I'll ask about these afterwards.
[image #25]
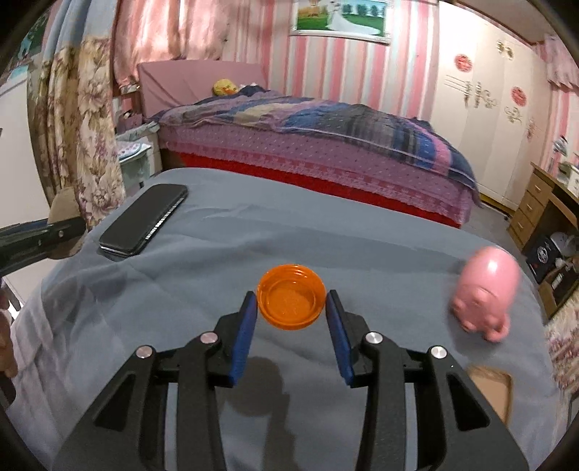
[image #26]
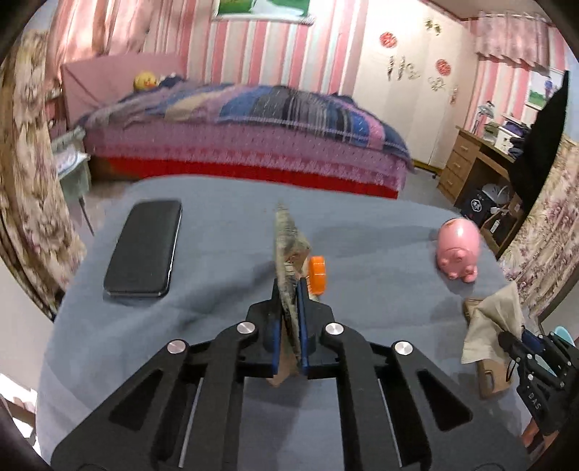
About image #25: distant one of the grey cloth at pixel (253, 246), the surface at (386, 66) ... The surface at (386, 66).
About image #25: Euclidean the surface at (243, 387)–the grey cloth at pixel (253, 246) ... 14.2 cm.
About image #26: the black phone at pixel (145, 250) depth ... 21.7 cm.
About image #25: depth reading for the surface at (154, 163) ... 143.3 cm.
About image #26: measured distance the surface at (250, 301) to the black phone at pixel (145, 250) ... 13.5 cm.
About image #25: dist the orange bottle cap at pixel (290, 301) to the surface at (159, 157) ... 180.3 cm.
